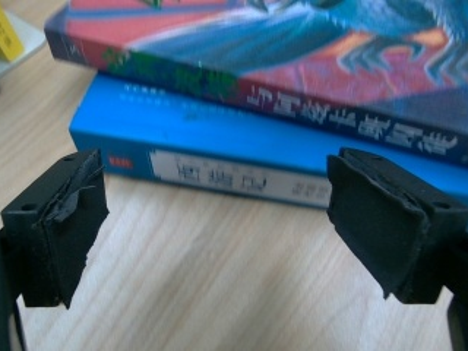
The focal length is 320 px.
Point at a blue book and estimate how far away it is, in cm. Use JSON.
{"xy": [173, 138], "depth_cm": 12.3}
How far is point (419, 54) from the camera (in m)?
0.112
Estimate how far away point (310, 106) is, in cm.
11.3
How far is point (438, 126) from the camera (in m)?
0.100
